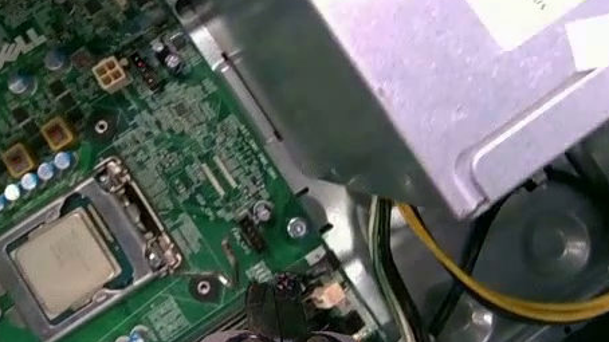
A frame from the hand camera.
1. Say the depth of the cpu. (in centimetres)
20.2 cm
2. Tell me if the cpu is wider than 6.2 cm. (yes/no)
No
